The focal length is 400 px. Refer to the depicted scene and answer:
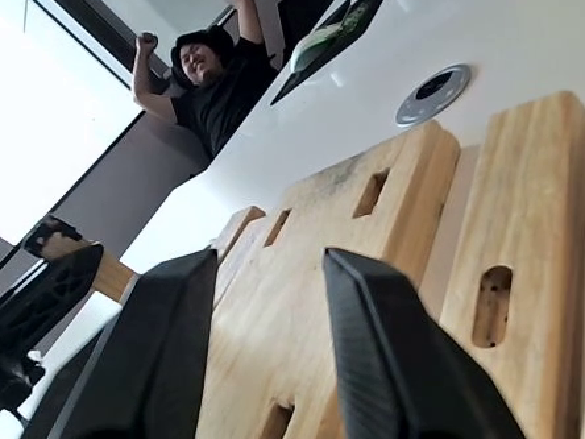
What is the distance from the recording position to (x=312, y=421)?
140mm

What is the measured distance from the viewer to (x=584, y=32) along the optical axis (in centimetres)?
23.4

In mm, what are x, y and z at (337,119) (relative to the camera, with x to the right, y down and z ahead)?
(47, -106, 440)

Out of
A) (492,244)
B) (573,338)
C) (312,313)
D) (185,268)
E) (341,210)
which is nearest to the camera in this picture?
(185,268)

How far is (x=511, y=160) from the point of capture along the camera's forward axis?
0.169 meters

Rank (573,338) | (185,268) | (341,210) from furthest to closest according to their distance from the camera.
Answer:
(341,210)
(573,338)
(185,268)

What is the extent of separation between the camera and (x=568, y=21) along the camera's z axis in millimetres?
252

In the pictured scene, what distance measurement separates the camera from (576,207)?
0.469ft

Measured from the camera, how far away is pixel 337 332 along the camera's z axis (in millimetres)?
87

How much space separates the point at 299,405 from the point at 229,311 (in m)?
0.104

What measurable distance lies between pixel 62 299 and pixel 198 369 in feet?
0.580

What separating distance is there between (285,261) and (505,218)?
0.397 feet

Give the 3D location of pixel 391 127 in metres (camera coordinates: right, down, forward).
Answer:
(0.076, -0.071, 0.323)

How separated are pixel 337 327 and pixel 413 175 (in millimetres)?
135

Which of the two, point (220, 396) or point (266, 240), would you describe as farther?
point (266, 240)

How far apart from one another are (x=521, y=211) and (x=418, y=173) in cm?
6.6

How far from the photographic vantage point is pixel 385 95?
0.385 metres

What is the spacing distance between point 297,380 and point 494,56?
253 millimetres

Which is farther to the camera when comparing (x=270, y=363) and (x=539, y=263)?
(x=270, y=363)

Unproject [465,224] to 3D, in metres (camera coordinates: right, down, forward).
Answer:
(0.066, 0.002, 0.161)

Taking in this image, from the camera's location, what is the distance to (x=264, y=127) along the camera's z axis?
0.715 metres

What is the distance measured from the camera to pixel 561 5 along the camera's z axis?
0.271 meters
